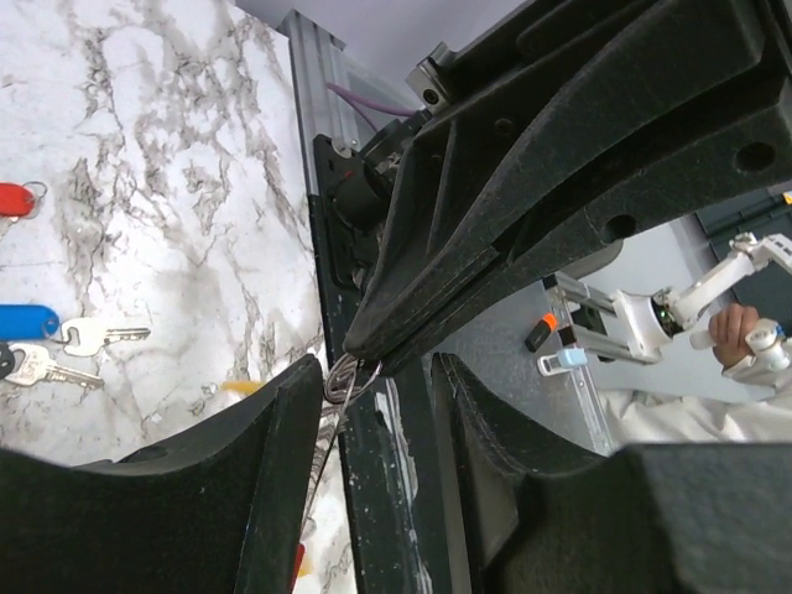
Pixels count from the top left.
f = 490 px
[request] If the image were displayed upside down on a monitor, which of the red clip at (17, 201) or the silver key at (94, 334) would a viewer see further down the screen?
[reply] The red clip.
[request] If I push the silver key at (94, 334) from its left side, will it move toward the centre or away from the centre of the photo?
[reply] Toward the centre.
[request] To retreat from the red clip, should a gripper at the image's centre head left or right in the picture?
[reply] Right.
